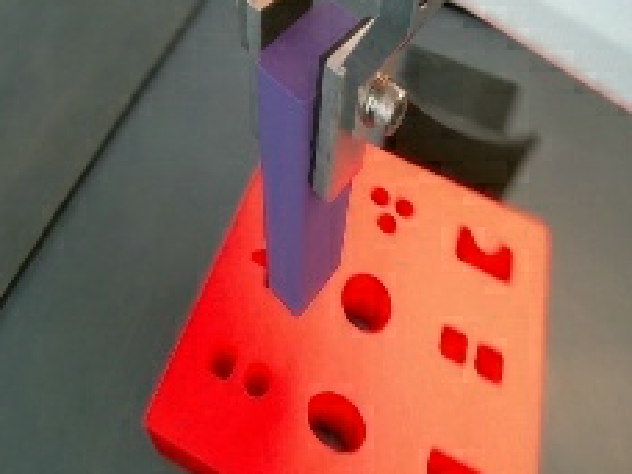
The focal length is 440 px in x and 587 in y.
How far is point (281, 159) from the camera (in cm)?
13.9
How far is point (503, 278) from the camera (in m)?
0.333
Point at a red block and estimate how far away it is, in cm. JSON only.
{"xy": [389, 428], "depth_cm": 26.7}
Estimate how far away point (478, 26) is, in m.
0.541
